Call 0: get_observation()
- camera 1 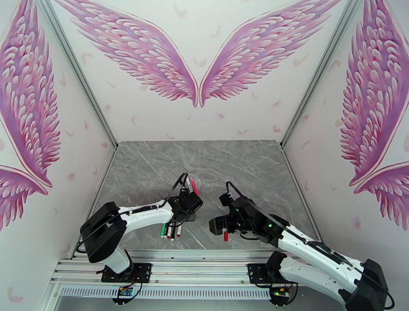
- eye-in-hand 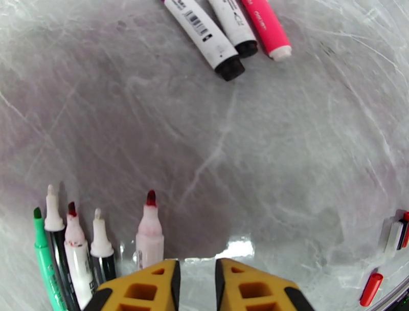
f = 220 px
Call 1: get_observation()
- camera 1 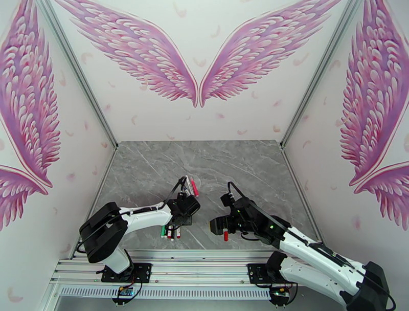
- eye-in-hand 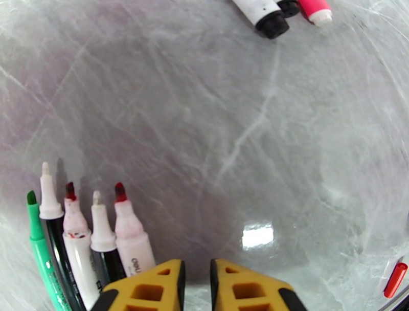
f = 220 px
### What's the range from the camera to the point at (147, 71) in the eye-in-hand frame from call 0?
11.1 centimeters

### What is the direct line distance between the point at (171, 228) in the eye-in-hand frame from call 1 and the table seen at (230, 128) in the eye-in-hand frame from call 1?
5.3 centimeters

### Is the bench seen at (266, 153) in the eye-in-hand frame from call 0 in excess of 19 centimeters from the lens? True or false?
false

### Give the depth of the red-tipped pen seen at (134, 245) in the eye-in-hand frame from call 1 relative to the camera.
8.5 centimeters

